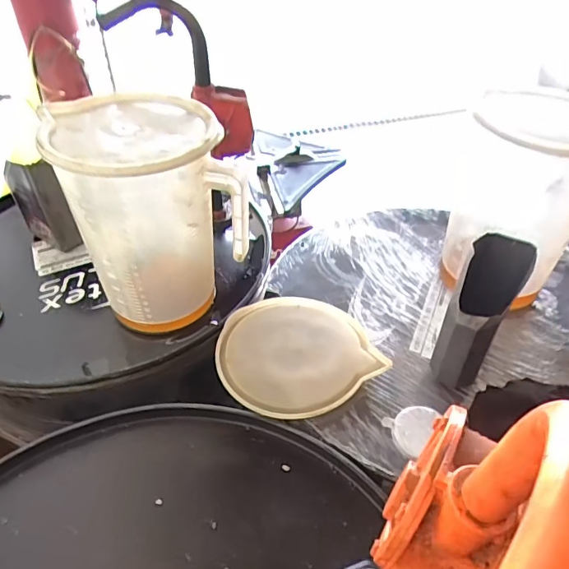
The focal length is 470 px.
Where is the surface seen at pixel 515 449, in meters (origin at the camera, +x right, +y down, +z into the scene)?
(0.103, 0.074, 0.212)

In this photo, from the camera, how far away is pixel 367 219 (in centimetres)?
91.6

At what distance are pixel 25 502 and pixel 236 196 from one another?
41.4cm

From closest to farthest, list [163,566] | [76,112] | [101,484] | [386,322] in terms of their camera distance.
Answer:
[163,566] < [101,484] < [76,112] < [386,322]

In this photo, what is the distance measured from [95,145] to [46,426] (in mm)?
417

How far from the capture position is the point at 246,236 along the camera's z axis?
2.026 ft

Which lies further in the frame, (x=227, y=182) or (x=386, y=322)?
(x=386, y=322)

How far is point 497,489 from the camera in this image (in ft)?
0.758

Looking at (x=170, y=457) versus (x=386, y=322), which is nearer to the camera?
(x=170, y=457)

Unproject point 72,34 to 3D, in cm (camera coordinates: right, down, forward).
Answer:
(-63.5, -75.1, 141.7)

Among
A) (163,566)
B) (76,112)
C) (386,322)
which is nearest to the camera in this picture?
(163,566)

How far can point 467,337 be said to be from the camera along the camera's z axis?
1.823ft

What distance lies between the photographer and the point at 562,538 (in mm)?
131

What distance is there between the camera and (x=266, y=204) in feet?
5.561

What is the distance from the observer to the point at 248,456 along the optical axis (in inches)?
21.66

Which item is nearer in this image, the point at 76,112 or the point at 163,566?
the point at 163,566

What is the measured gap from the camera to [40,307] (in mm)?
731

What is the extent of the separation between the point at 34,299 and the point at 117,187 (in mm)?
350

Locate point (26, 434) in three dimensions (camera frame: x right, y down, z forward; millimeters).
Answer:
(-392, 228, 718)

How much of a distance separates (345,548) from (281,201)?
1.381 metres

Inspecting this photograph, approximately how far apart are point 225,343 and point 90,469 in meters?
0.221

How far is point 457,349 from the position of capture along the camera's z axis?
571 millimetres

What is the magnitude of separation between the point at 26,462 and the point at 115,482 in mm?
111
